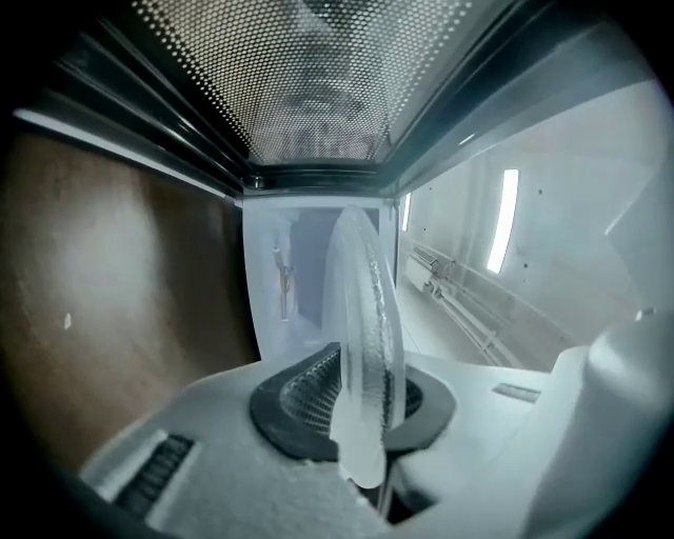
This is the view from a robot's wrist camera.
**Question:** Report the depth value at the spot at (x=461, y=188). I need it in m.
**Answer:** about 2.46 meters

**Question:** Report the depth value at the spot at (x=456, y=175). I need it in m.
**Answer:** about 2.54 meters

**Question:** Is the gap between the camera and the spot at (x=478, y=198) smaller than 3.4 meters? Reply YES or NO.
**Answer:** YES

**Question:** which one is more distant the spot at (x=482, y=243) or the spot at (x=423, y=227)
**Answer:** the spot at (x=423, y=227)

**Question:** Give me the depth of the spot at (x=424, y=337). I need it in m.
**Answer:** about 2.18 meters

